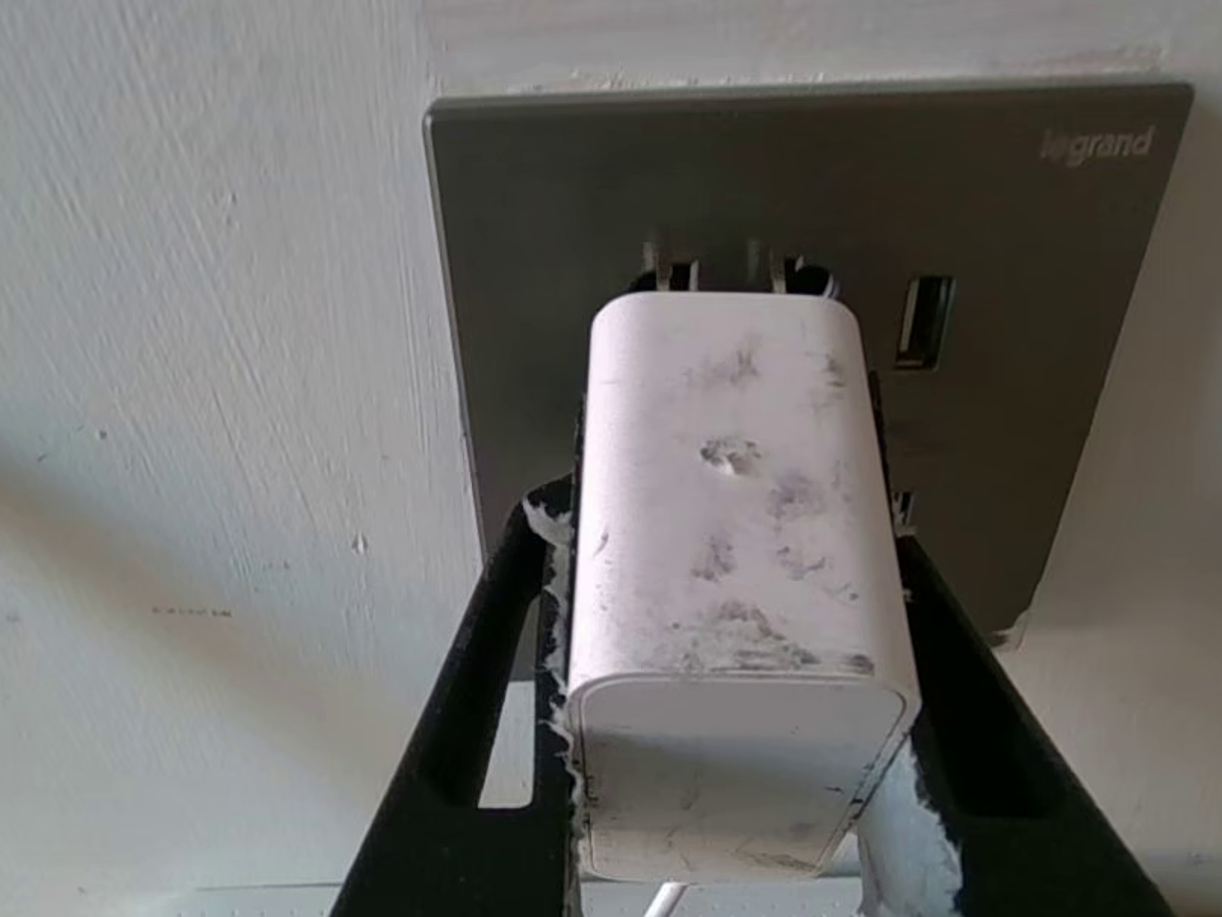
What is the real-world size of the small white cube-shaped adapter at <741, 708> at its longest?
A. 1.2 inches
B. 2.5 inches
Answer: B.
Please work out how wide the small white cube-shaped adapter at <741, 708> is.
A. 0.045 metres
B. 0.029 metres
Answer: B.
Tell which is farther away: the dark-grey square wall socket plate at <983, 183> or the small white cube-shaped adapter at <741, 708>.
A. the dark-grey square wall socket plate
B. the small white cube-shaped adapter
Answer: A.
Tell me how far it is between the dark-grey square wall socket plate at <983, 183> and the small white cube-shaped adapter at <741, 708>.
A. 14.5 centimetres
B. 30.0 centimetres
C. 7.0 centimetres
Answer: C.
